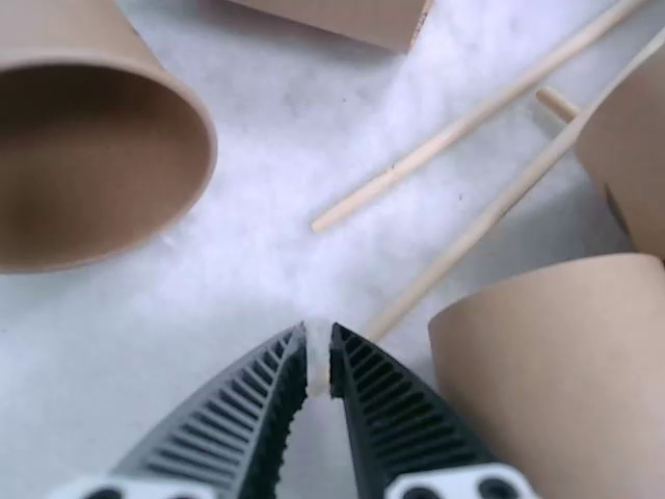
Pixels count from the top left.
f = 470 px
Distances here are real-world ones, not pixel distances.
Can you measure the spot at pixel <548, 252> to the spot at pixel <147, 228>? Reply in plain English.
0.123 meters

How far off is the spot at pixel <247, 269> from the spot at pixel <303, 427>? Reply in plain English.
Best guess: 0.051 meters.

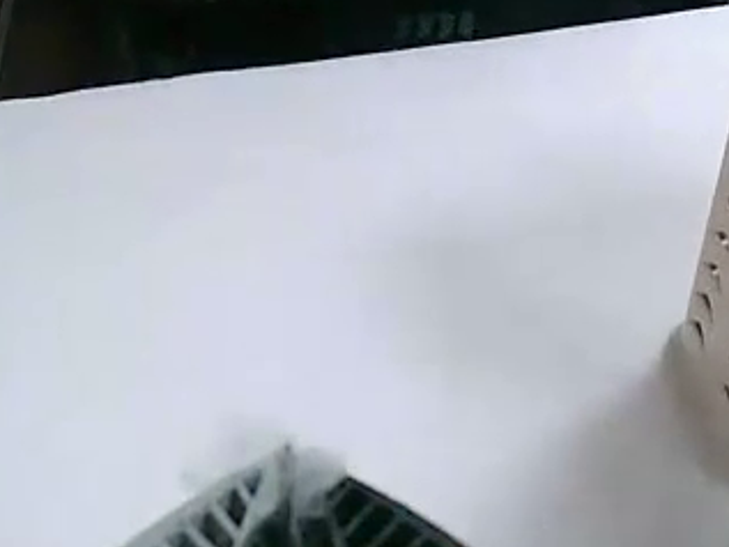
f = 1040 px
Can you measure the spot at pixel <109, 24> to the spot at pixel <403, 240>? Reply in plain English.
0.522 meters

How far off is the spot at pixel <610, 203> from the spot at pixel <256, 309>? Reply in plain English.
Best guess: 0.153 meters.

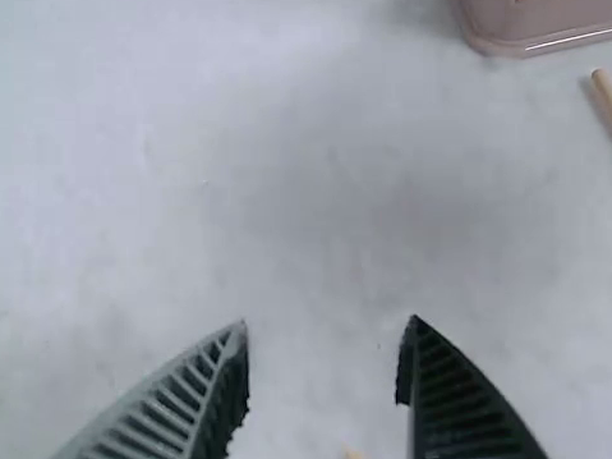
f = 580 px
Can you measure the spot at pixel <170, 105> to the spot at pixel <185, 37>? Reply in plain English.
0.036 meters

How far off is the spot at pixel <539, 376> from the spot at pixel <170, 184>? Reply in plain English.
Best guess: 0.149 meters.

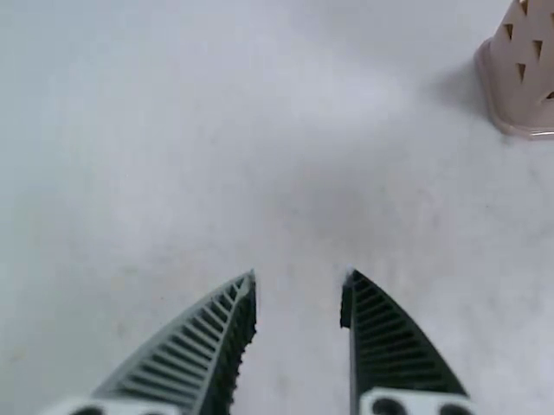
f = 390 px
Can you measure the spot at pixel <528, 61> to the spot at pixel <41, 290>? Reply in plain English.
0.269 meters

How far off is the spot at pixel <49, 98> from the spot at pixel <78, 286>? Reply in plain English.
Best guess: 0.125 meters.

